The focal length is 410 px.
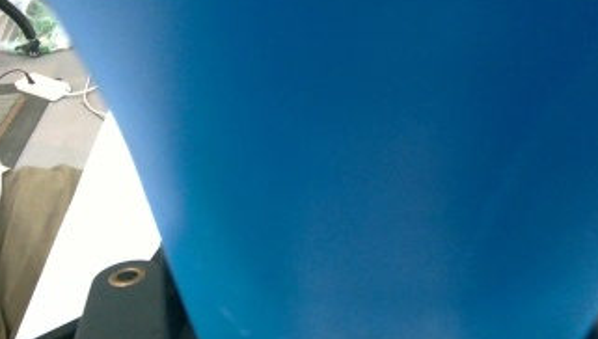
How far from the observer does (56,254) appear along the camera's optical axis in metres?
0.193

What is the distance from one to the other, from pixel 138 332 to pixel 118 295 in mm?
11

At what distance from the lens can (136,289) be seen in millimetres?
72

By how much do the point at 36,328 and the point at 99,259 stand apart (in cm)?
3.7

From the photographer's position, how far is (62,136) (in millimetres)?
1365

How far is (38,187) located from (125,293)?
34.6 cm

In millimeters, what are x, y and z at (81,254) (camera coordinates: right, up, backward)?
(-104, -40, -192)

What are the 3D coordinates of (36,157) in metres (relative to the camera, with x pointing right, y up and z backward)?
(-0.834, 0.038, -1.292)

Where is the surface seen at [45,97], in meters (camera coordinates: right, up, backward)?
(-0.955, 0.270, -1.539)

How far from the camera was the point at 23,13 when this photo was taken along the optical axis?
1730 mm

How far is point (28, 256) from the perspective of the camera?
324 mm

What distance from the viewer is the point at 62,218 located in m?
0.342

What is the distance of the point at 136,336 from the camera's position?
0.205ft

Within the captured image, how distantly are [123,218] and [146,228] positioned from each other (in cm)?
1.5

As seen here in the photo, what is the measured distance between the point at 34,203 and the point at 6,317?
9.1cm

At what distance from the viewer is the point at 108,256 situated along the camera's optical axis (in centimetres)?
19.1

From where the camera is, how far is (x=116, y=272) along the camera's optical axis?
77 millimetres

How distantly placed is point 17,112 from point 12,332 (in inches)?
56.62
